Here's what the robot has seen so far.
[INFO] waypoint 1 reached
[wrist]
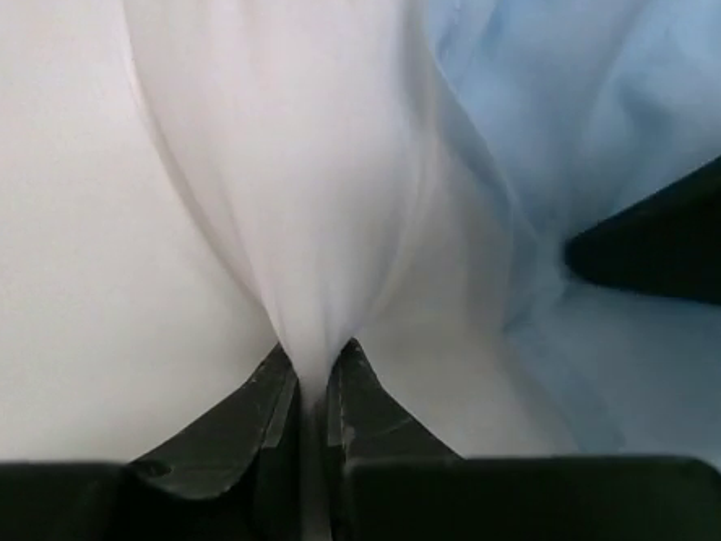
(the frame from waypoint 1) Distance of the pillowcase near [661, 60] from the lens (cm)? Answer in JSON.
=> {"value_cm": 16}
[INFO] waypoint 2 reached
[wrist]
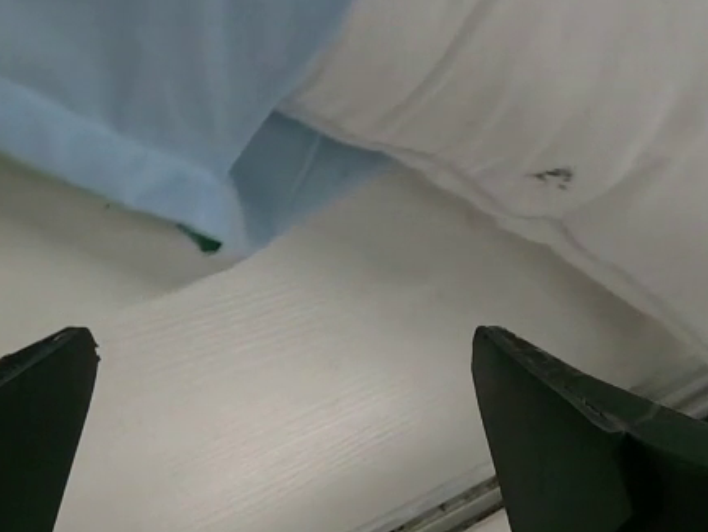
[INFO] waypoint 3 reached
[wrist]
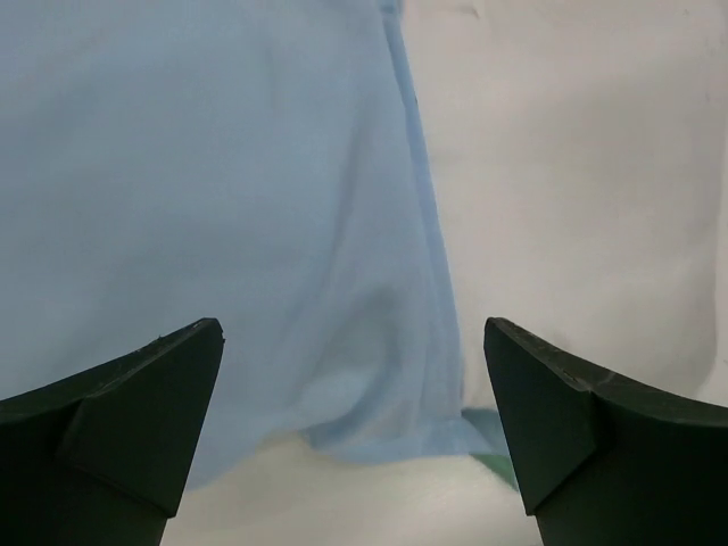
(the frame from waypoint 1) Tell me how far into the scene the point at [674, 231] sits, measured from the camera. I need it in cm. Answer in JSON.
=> {"value_cm": 14}
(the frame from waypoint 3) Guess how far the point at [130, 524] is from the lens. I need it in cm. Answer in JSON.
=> {"value_cm": 10}
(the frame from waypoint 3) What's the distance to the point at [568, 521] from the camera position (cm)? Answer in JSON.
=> {"value_cm": 9}
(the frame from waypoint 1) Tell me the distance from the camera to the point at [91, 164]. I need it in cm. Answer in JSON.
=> {"value_cm": 16}
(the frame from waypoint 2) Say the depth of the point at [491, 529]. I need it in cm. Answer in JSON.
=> {"value_cm": 42}
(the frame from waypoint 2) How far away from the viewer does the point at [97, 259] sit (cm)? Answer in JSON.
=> {"value_cm": 31}
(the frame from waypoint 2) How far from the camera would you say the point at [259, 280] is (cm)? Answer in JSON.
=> {"value_cm": 35}
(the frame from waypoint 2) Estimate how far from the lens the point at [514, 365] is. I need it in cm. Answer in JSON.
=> {"value_cm": 12}
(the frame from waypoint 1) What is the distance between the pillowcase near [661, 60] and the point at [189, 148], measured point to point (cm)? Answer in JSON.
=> {"value_cm": 12}
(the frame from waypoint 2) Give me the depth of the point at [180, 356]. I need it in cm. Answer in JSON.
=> {"value_cm": 33}
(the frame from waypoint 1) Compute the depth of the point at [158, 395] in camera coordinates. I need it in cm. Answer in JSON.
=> {"value_cm": 15}
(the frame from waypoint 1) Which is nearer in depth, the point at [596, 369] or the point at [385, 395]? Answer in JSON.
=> {"value": "point at [385, 395]"}
